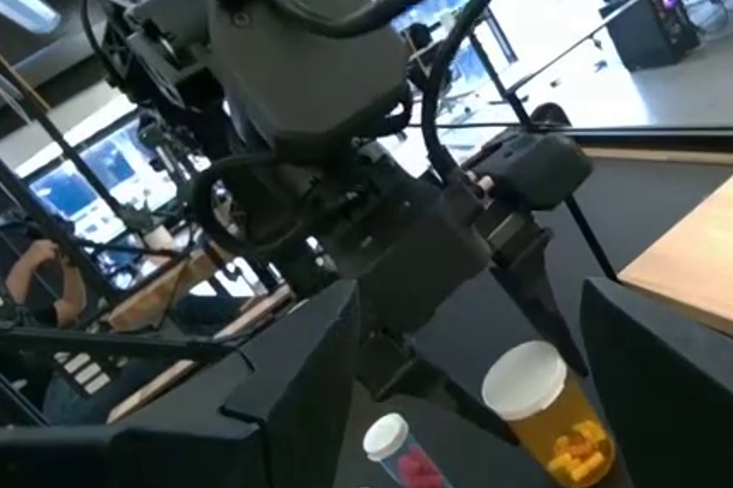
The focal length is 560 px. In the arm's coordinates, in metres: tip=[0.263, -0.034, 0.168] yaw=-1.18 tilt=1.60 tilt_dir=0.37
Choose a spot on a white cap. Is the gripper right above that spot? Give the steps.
White cap: at (526, 377)
Where the gripper would land: below the image
Error right in the image ~ -0.023 m
Error up in the image ~ 0.134 m
Image right, in the arm's axes = (cos(yaw), sin(yaw)) = (cos(-1.18), sin(-1.18)) = (0.381, -0.925)
Image up, in the arm's axes = (-sin(yaw), cos(yaw)) = (0.925, 0.381)
Move = error right * image right + error up * image up = -0.023 * (0.381, -0.925) + 0.134 * (0.925, 0.381) = (0.115, 0.072) m
New position = tip + move = (0.263, -0.034) + (0.115, 0.072) = (0.378, 0.038) m
Distance to move = sqrt(0.115**2 + 0.072**2) = 0.136 m
Lined up (within 0.02 m)? 0.136 >= 0.02, so no
